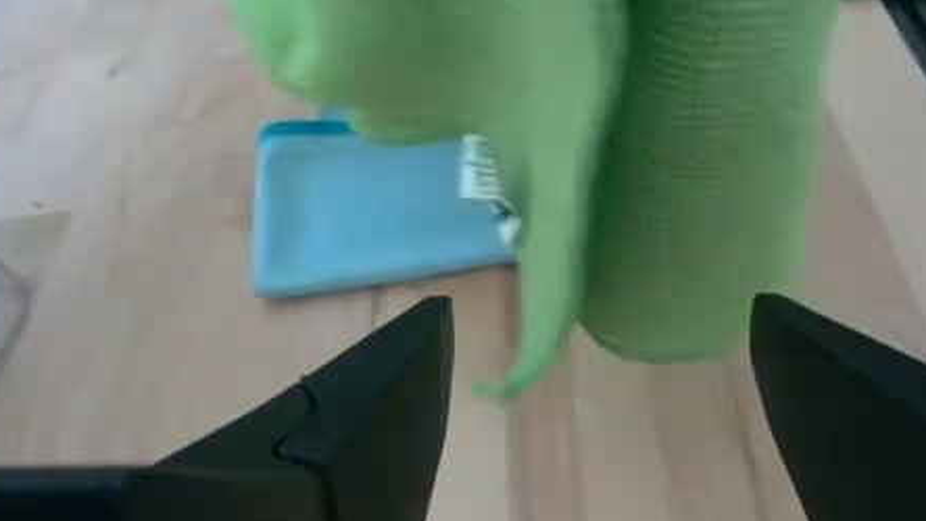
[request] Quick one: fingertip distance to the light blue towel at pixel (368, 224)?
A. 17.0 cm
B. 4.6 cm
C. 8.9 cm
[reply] A. 17.0 cm
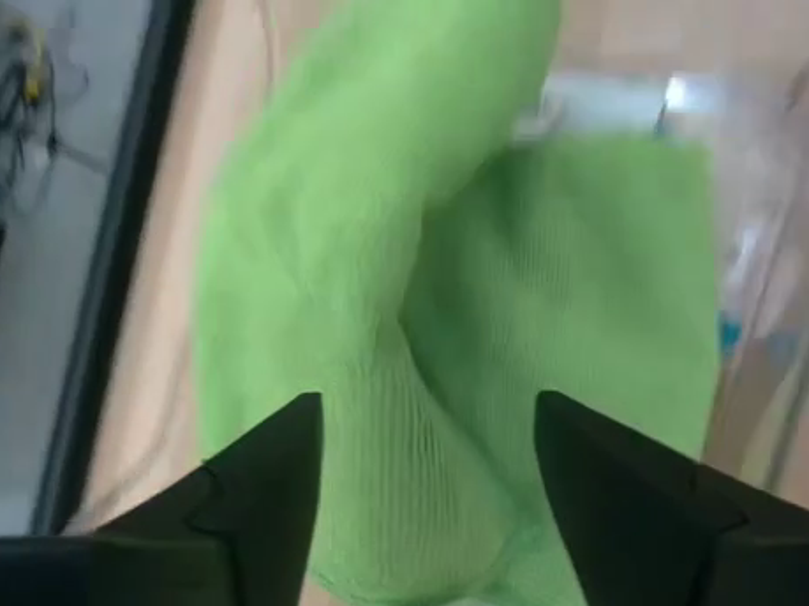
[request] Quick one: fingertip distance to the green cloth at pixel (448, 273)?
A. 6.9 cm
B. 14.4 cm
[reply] A. 6.9 cm
